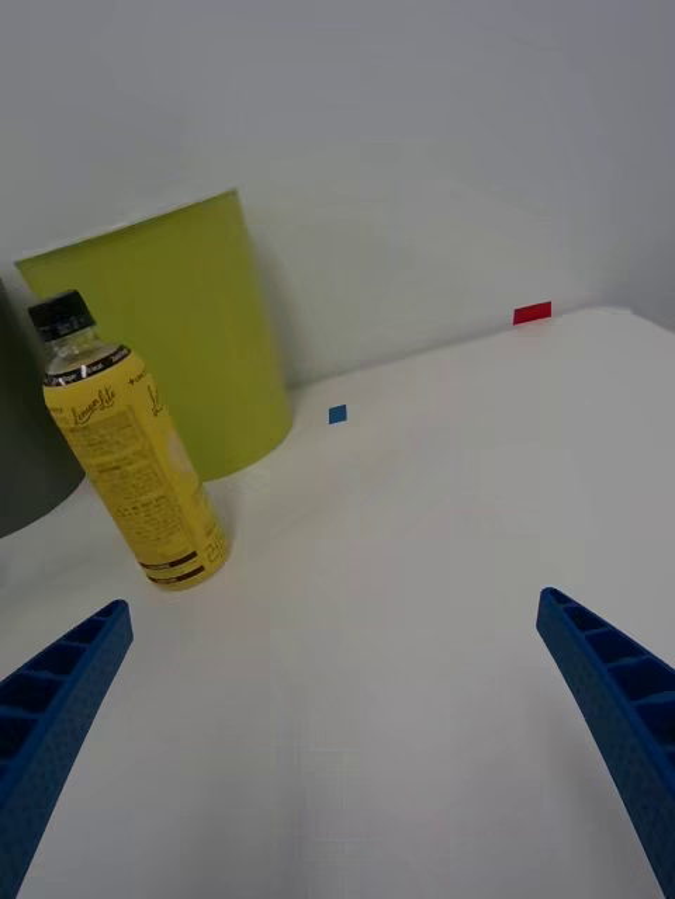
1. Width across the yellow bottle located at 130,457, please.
6 centimeters
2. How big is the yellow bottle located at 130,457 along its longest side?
20 centimeters
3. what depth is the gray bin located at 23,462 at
52 centimeters
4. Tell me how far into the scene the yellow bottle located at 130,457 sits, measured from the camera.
33 centimeters
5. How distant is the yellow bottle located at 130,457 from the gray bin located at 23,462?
25 centimeters
